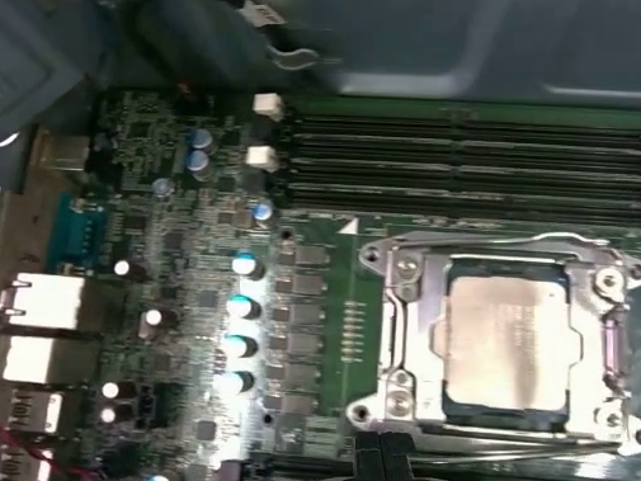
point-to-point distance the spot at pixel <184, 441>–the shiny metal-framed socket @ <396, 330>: 8.4 cm
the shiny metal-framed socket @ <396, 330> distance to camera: 17.3 cm
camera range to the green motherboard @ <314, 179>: 19.1 cm
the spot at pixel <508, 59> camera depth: 17.0 cm
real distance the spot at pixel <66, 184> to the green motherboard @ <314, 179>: 9.1 cm
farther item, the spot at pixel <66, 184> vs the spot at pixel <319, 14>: the spot at pixel <66, 184>
